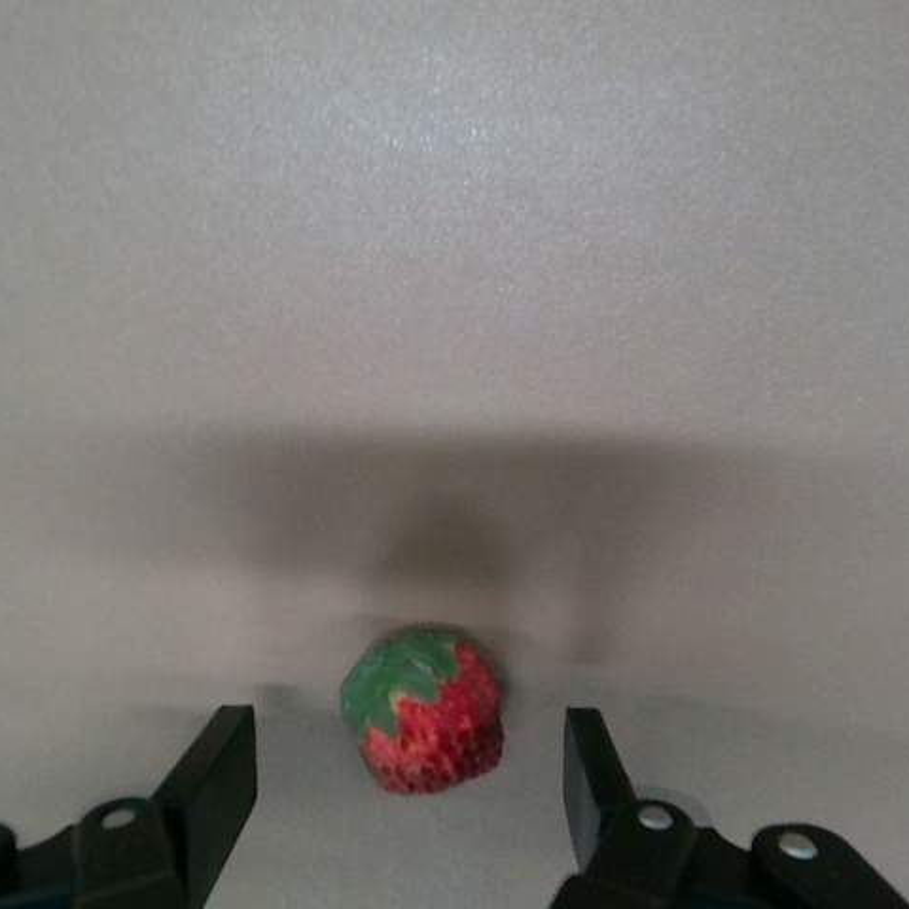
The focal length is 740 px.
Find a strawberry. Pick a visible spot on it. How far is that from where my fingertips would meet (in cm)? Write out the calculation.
Where the fingertips would meet: at (408, 740), depth ~ 16.4 cm
Strawberry: at (421, 692), depth ~ 14.0 cm
Forward = object depth - fingertip depth = 14.0 - 16.4 = -2.4 cm
Right of the fingertips ~ 0.4 cm
Down from the fingertips ~ -1.8 cm
Distance = sqrt(forward**2 + right**2 + down**2) = sqrt((-2.4)**2 + 0.4**2 + (-1.8)**2) = 3.0 cm
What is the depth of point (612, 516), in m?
0.156
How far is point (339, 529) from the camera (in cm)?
15.8
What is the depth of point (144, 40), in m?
0.141
